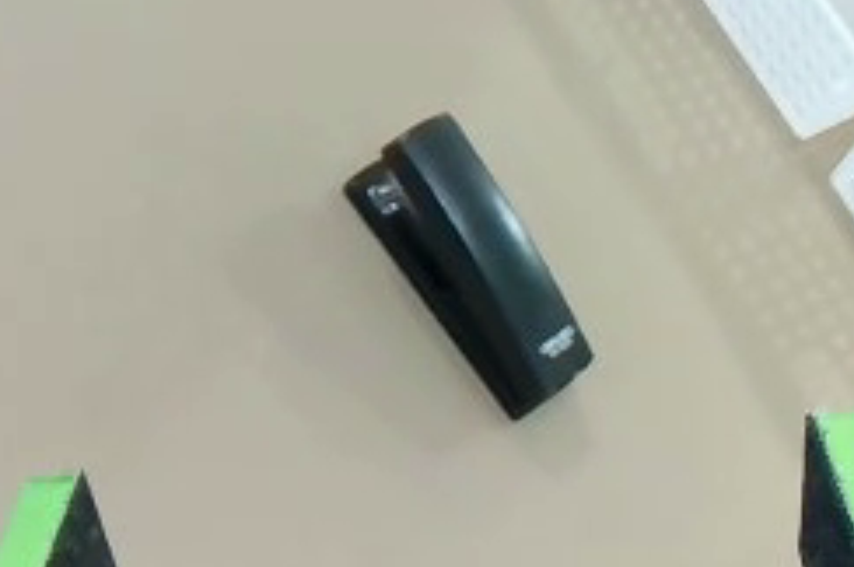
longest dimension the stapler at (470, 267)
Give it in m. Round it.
0.11 metres

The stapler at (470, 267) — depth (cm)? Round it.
47 centimetres

